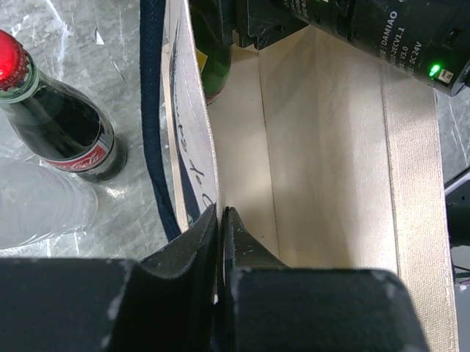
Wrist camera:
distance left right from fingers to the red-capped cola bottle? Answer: left by 105mm
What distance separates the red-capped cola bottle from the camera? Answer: around 184mm
